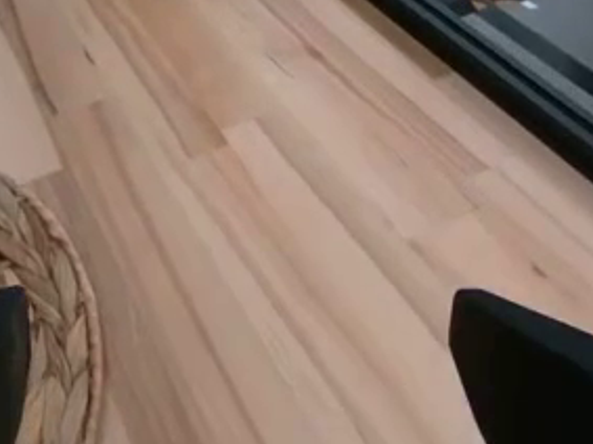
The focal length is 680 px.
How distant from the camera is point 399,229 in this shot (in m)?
0.369

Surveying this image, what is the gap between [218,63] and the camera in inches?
18.20

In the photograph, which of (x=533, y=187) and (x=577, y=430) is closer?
(x=577, y=430)

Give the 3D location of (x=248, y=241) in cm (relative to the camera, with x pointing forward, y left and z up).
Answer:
(36.2, 2.7, -1.0)

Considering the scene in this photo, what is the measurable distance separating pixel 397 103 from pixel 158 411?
0.790 ft

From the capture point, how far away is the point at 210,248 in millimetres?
359

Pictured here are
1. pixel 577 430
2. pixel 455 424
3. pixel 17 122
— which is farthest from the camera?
pixel 17 122

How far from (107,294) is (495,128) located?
0.800 ft

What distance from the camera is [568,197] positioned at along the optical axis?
38.5cm

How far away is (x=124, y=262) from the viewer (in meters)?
0.351

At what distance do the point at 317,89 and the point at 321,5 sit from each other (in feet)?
0.321

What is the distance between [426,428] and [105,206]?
0.202 m

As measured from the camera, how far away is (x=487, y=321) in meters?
0.103

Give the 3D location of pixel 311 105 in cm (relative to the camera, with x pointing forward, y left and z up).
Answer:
(43.3, -0.7, 7.3)

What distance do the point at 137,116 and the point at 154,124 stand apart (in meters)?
0.015

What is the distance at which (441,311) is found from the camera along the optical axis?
338 millimetres

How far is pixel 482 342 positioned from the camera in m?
0.104

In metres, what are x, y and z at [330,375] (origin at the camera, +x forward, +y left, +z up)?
(0.314, -0.013, -0.069)

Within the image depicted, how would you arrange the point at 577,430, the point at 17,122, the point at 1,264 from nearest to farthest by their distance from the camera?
the point at 577,430 → the point at 1,264 → the point at 17,122

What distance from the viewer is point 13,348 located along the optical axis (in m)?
0.090

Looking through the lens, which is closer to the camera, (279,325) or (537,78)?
(279,325)

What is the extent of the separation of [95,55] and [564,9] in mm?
1724

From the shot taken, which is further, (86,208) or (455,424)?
(86,208)
